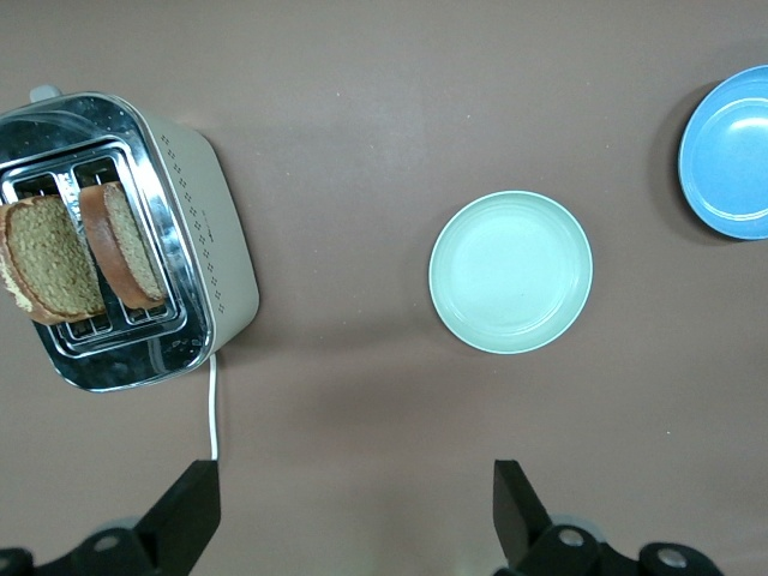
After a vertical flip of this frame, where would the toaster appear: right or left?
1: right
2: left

2

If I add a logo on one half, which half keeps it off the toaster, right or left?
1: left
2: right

2

